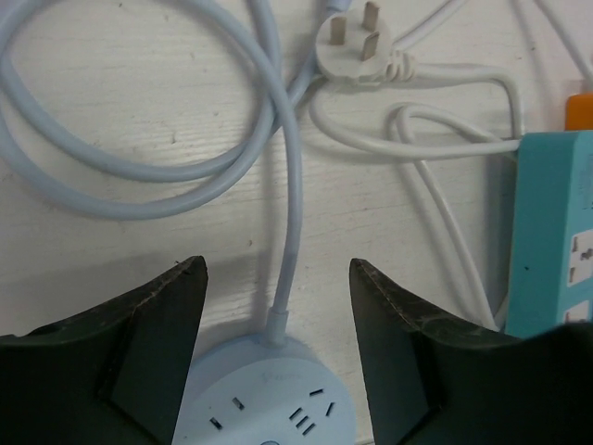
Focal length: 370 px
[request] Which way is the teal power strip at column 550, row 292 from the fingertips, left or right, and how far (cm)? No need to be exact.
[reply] right by 17 centimetres
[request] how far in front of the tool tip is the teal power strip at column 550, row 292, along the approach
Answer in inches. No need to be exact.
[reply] 1 inch
